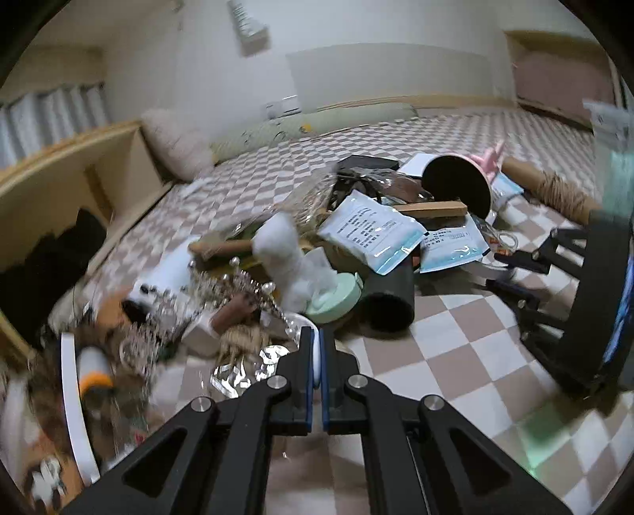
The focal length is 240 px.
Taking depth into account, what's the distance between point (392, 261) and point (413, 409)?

Between point (392, 261) and point (413, 409), the distance is 137 millimetres.

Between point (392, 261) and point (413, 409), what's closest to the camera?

Between point (392, 261) and point (413, 409), the one that comes first in depth is point (413, 409).

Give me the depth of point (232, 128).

Point (232, 128) is at a depth of 889 millimetres.

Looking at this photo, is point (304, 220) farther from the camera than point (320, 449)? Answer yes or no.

yes

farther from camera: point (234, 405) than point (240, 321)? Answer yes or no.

no

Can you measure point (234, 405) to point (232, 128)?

The straight-line distance between point (234, 405) and point (232, 128) is 1112 millimetres.

